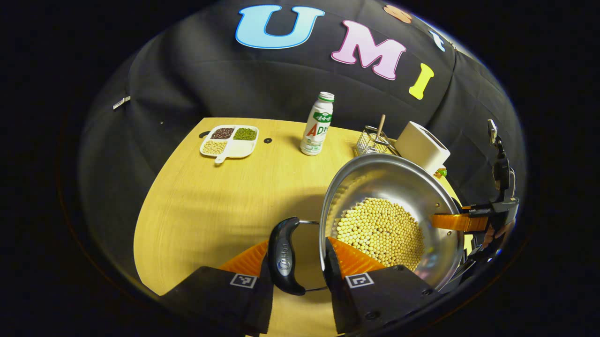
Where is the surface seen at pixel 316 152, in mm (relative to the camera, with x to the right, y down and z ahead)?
(47, -62, 433)

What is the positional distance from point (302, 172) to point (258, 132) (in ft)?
0.769

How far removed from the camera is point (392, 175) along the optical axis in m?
0.236

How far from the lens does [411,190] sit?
0.236 m

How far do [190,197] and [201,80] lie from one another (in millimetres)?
485

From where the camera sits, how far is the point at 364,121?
2.236ft

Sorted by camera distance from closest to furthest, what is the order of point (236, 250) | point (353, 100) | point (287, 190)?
1. point (236, 250)
2. point (287, 190)
3. point (353, 100)

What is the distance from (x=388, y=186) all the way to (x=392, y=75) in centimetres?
67.9

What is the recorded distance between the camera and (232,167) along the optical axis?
34.7 cm

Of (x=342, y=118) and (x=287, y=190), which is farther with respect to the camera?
(x=342, y=118)

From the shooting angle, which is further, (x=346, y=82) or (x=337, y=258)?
(x=346, y=82)

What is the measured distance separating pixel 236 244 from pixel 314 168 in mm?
282

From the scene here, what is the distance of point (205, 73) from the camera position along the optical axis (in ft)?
1.154

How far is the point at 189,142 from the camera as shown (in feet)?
1.239

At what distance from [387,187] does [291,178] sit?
21.9 cm

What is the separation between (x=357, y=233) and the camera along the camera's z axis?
0.634ft

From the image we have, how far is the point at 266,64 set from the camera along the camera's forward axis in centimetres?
40.1

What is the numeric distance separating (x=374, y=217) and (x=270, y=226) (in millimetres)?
187

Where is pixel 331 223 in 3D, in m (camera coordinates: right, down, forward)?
(0.043, 0.080, 0.189)

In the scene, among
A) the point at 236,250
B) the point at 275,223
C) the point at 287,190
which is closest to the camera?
the point at 236,250

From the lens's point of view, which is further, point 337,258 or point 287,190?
point 287,190

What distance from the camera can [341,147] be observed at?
506 mm

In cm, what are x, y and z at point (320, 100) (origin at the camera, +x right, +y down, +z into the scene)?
(5.0, -19.6, 32.8)
